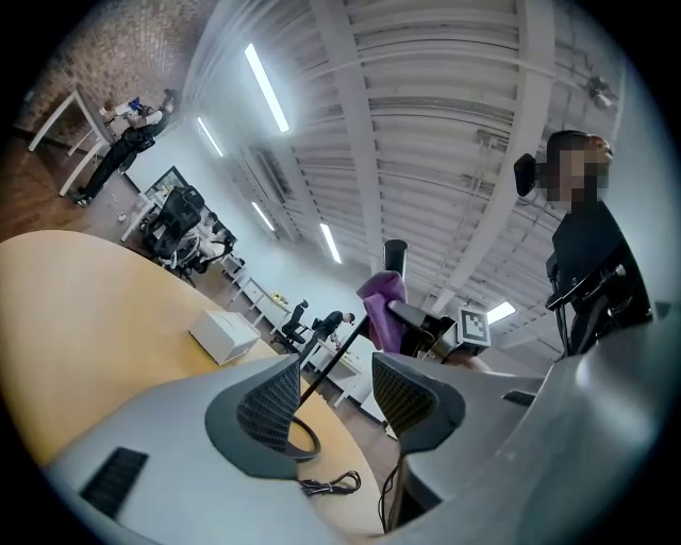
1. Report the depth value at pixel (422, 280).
Depth: 10.7 feet.
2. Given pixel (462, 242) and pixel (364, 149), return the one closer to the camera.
Pixel (364, 149) is closer.
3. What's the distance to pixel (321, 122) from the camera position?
5.8 feet or so.
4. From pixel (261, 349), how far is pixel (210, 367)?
That's roughly 1.2 feet.
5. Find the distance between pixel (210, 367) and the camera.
Roughly 1.0 feet.
